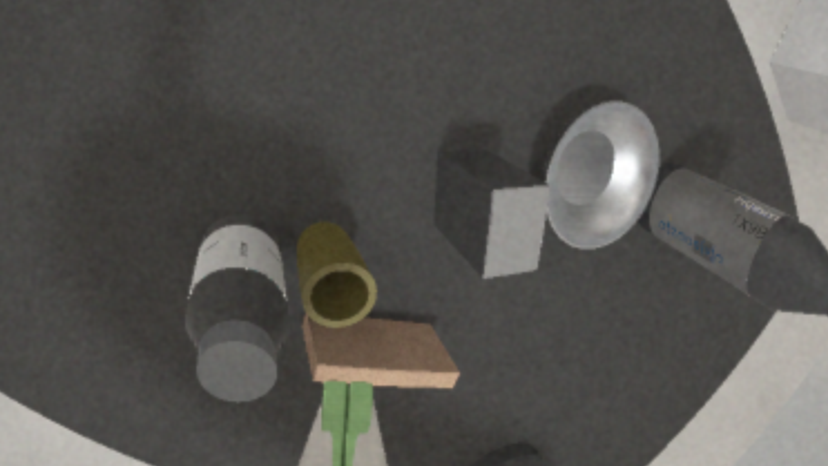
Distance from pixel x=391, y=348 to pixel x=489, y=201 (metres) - 0.11 meters
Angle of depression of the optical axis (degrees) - 59°
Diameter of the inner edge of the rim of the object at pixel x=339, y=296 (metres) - 0.03 meters
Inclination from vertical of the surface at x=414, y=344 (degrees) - 0°
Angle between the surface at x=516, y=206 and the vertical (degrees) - 90°
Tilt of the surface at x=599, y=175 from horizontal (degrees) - 1°
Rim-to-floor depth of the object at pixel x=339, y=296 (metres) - 0.05 meters
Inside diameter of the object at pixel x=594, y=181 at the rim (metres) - 0.09 meters
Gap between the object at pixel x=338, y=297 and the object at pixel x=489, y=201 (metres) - 0.05 meters
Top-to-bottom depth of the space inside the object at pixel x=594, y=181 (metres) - 0.02 meters
